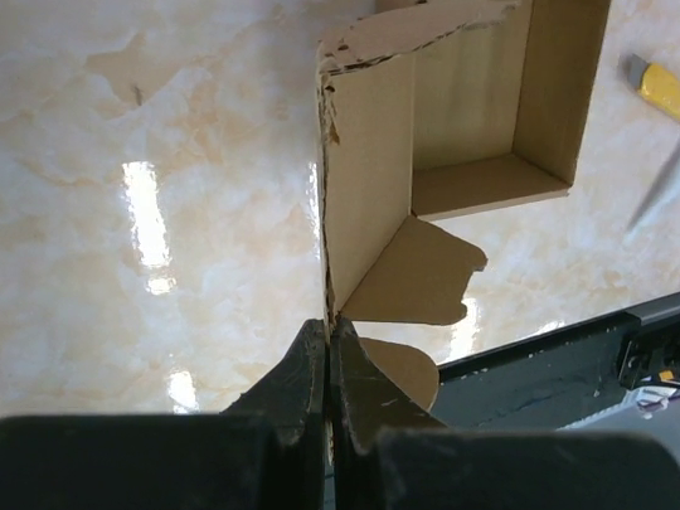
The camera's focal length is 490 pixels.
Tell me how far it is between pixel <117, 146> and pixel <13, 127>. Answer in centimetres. About 4.6 centimetres apart.
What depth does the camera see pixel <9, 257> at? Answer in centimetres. I'd estimate 24.7 centimetres.
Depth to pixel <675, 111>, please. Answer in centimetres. The camera is 40.2 centimetres from pixel <675, 111>.
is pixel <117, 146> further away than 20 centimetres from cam Yes
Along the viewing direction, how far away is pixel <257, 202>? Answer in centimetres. Roughly 29.2 centimetres from the viewpoint.
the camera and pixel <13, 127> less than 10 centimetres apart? No
